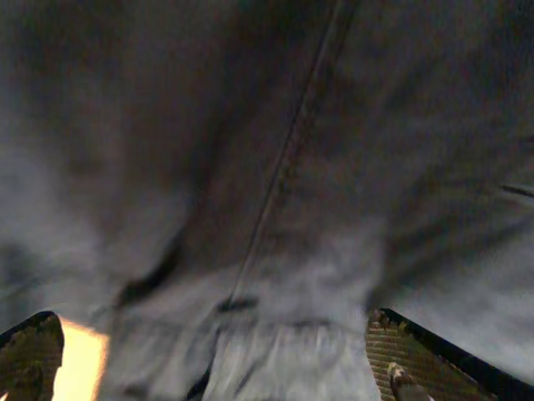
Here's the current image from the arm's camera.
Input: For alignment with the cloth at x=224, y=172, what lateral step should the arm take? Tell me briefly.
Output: Approximately 0.004 meters to the right.
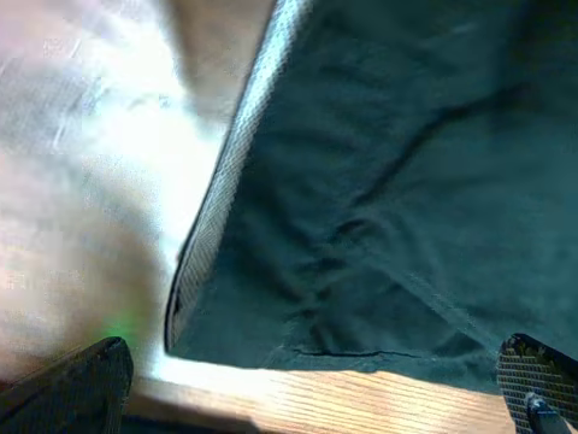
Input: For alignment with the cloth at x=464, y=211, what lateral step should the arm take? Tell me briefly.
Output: Approximately 0.060 meters to the right.
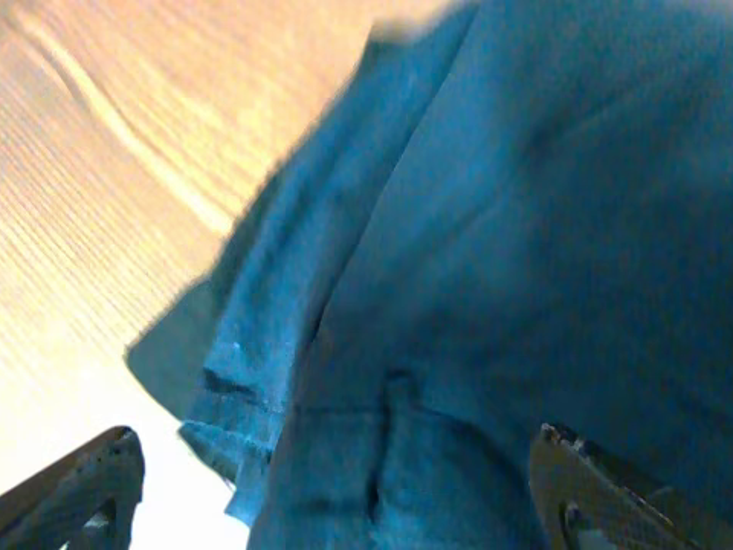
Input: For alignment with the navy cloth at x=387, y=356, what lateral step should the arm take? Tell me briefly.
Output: Approximately 0.019 meters to the right.
